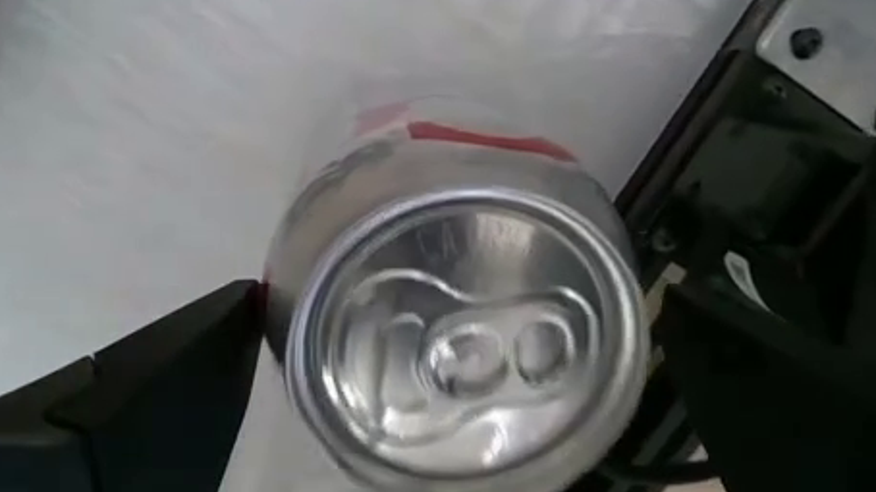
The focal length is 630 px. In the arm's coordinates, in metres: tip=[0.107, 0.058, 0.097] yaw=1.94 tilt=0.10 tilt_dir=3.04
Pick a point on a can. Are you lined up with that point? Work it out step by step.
Can: at (458, 327)
Where the gripper would land: (460, 310)
Offset right in the picture ≈ -0.003 m
Offset up in the picture ≈ 0.006 m (as if seen from straight overhead; perspective puts the point's pixel below the landing spot)
Picture right, in the arm's axes = (cos(yaw), sin(yaw)) = (cos(1.94), sin(1.94)) = (-0.361, 0.933)
Picture up, in the arm's axes = (-sin(yaw), cos(yaw)) = (-0.933, -0.361)
Move = offset right × picture right + offset up × picture up = -0.003 × (-0.361, 0.933) + 0.006 × (-0.933, -0.361) = (-0.005, -0.005) m
Goal = tip + move = (0.107, 0.058) + (-0.005, -0.005) = (0.102, 0.053) m
Length of the move = √((-0.005)² + (-0.005)²) = 0.007 m
Lined up (within 0.02 m)? 0.007 < 0.02, so yes
